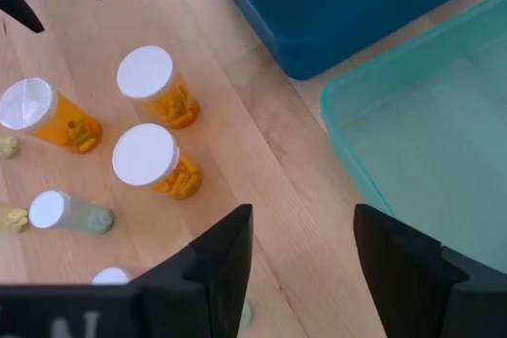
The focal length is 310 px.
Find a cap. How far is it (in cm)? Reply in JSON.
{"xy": [145, 156], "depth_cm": 20.2}
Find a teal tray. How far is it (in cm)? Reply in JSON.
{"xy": [451, 116], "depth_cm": 25.1}
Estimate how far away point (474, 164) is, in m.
0.237
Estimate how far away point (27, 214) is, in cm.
27.3
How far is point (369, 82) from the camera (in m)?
0.222
